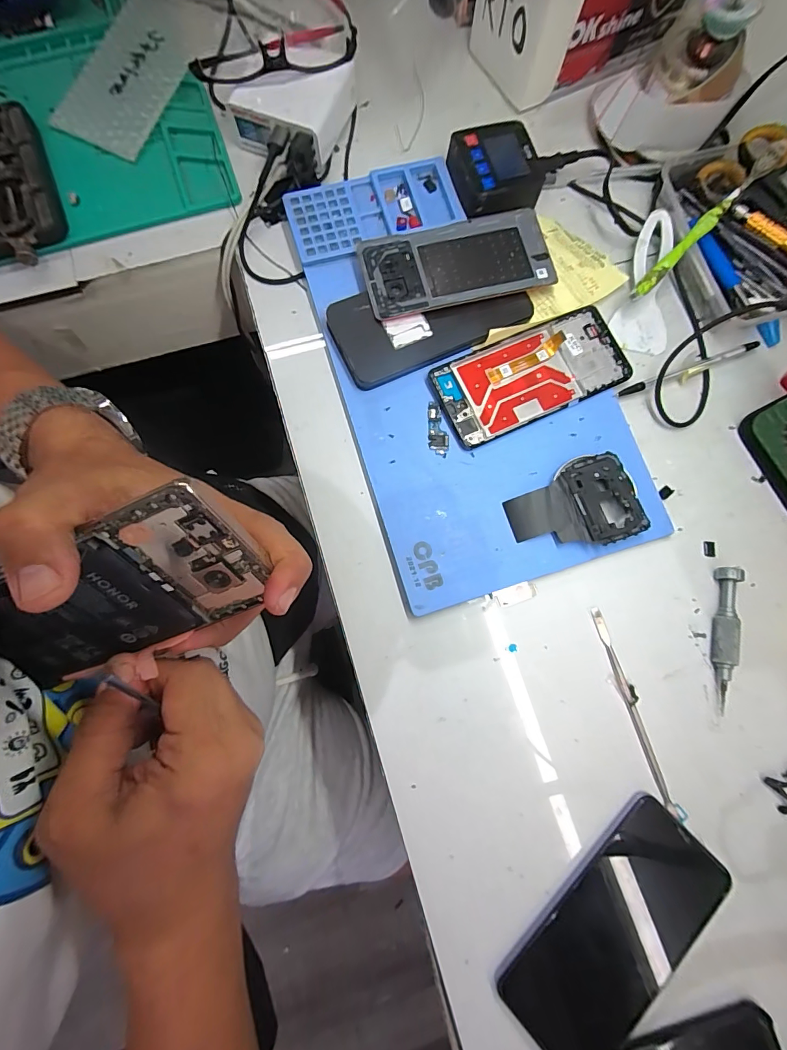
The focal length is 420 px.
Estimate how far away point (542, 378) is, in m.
0.350
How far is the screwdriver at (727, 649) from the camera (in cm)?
32.3
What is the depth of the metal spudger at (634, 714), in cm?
31.5
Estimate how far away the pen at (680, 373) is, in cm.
36.4
